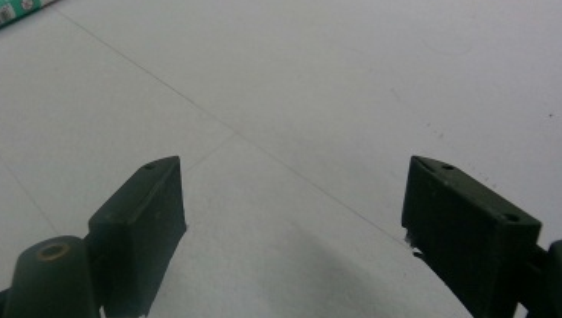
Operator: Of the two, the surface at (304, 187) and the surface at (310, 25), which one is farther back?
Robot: The surface at (310, 25).
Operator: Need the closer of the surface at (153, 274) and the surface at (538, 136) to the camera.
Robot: The surface at (153, 274).
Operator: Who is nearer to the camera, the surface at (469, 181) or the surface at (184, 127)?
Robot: The surface at (469, 181).
